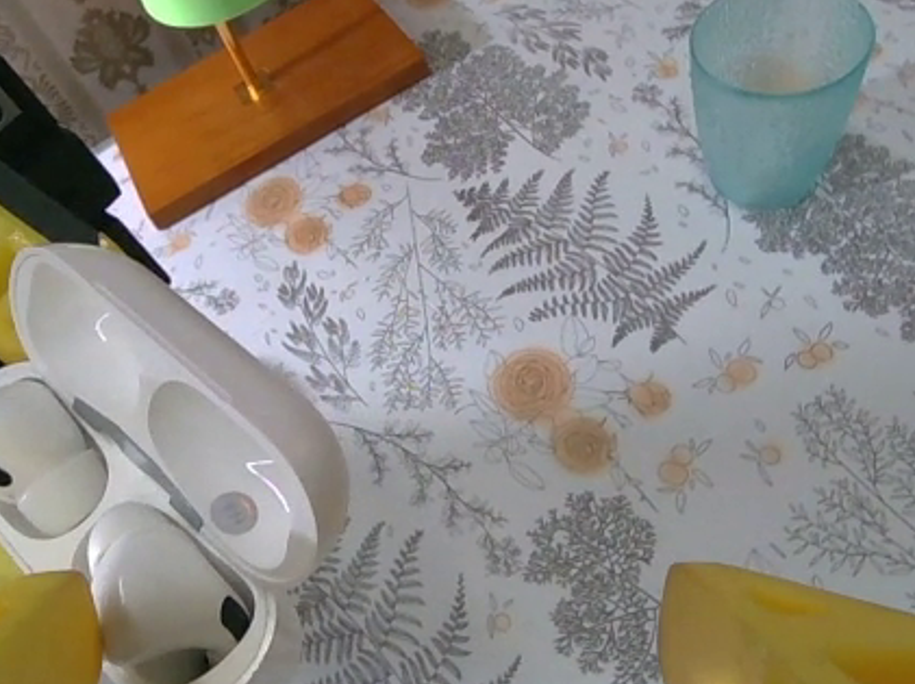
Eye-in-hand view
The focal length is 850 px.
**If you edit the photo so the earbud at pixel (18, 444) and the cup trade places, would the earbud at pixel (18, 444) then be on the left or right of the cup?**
right

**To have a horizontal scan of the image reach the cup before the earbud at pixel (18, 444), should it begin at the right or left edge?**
right

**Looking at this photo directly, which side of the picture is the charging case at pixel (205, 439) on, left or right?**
left

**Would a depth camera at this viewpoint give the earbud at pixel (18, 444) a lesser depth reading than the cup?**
yes

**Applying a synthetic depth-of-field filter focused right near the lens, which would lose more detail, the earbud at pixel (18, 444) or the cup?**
the cup

